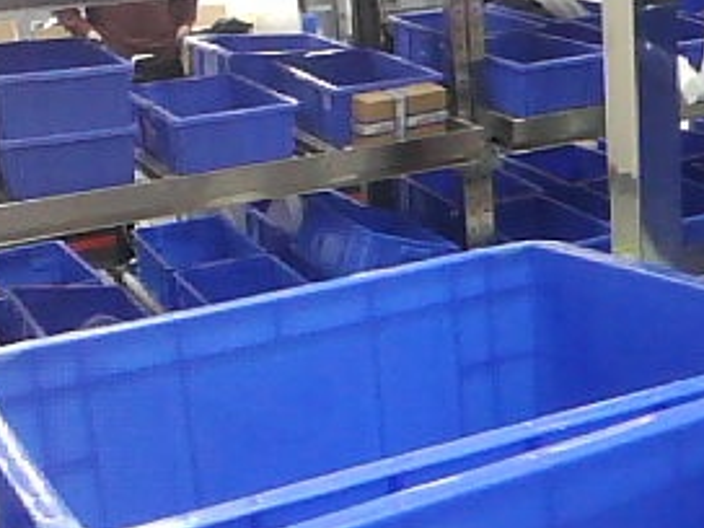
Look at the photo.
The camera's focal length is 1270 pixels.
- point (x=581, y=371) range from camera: 861 mm
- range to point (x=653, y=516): 536 mm
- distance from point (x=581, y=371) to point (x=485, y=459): 339 mm
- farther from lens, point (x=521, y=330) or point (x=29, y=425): Point (x=521, y=330)
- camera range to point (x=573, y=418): 558 mm
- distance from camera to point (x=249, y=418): 819 mm
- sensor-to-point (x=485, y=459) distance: 537 mm
